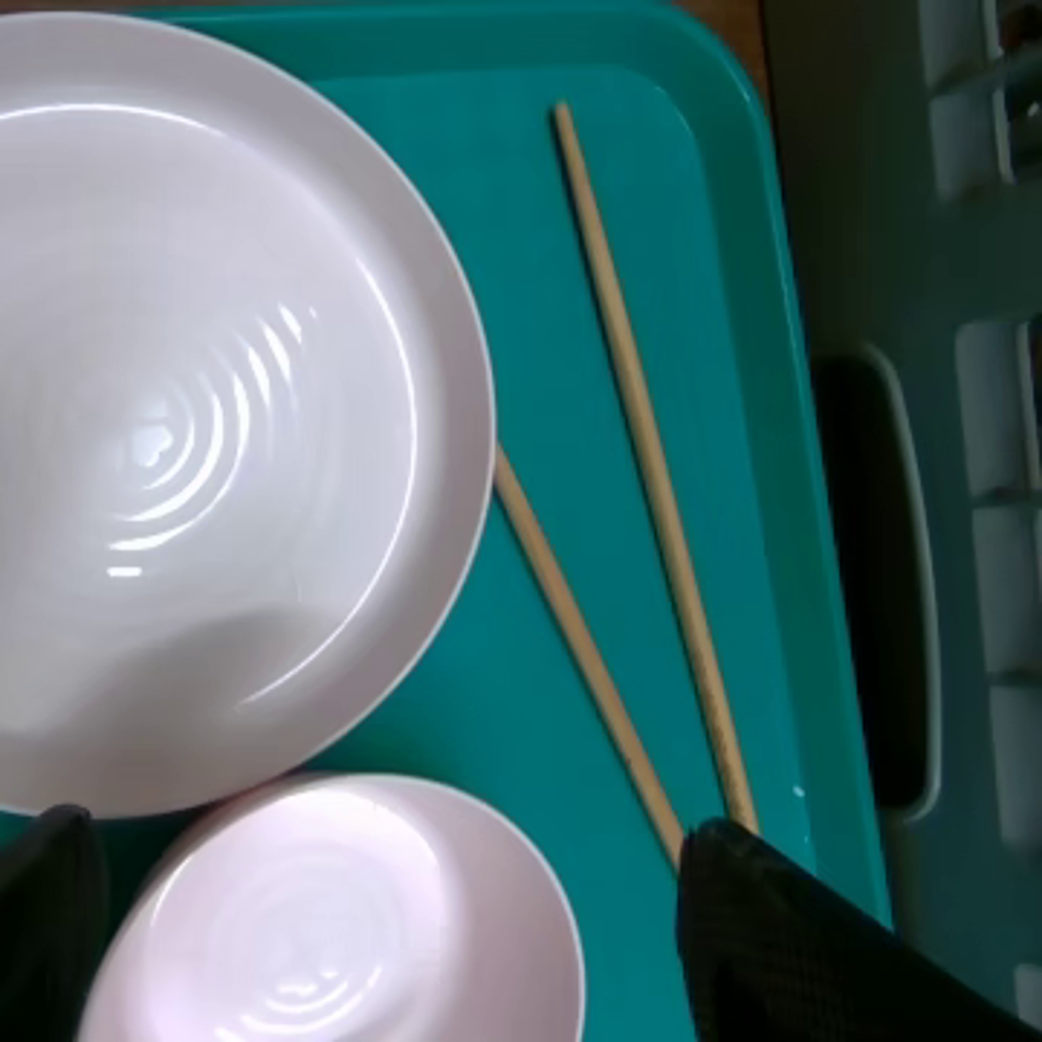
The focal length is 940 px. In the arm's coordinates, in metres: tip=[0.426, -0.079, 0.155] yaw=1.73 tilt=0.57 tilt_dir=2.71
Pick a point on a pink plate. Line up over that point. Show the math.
Pink plate: pixel (73, 406)
Going straight down, the gripper lands at: (189, 656)
Offset right in the image ≈ -0.029 m
Offset up in the image ≈ 0.062 m
Image right, in the arm's axes = (cos(yaw), sin(yaw)) = (cos(1.73), sin(1.73)) = (-0.159, 0.987)
Image up, in the arm's axes = (-sin(yaw), cos(yaw)) = (-0.987, -0.159)
Move = offset right × image right + offset up × image up = -0.029 × (-0.159, 0.987) + 0.062 × (-0.987, -0.159) = (-0.057, -0.038) m
Goal = tip + move = (0.426, -0.079) + (-0.057, -0.038) = (0.369, -0.117) m
Distance to move = √((-0.057)² + (-0.038)²) = 0.069 m
Already lined up (within 0.02 m)? 0.069 ≥ 0.02, so no
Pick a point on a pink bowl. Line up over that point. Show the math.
Pink bowl: pixel (334, 927)
Going straight down, the gripper lands at: (189, 656)
Offset right in the image ≈ 0.039 m
Offset up in the image ≈ -0.075 m
Image right, in the arm's axes = (cos(yaw), sin(yaw)) = (cos(1.73), sin(1.73)) = (-0.159, 0.987)
Image up, in the arm's axes = (-sin(yaw), cos(yaw)) = (-0.987, -0.159)
Move = offset right × image right + offset up × image up = 0.039 × (-0.159, 0.987) + (-0.075) × (-0.987, -0.159) = (0.068, 0.050) m
Goal = tip + move = (0.426, -0.079) + (0.068, 0.050) = (0.494, -0.029) m
Distance to move = √(0.068² + 0.050²) = 0.084 m
Already lined up (within 0.02 m)? 0.084 ≥ 0.02, so no
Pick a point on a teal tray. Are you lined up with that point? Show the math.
Teal tray: pixel (739, 377)
Going straight down, the gripper lands at: (189, 656)
Offset right in the image ≈ 0.173 m
Offset up in the image ≈ 0.084 m
Image right, in the arm's axes = (cos(yaw), sin(yaw)) = (cos(1.73), sin(1.73)) = (-0.159, 0.987)
Image up, in the arm's axes = (-sin(yaw), cos(yaw)) = (-0.987, -0.159)
Move = offset right × image right + offset up × image up = 0.173 × (-0.159, 0.987) + 0.084 × (-0.987, -0.159) = (-0.110, 0.157) m
Goal = tip + move = (0.426, -0.079) + (-0.110, 0.157) = (0.316, 0.078) m
Distance to move = √((-0.110)² + 0.157²) = 0.192 m
Lined up (within 0.02 m)? 0.192 ≥ 0.02, so no
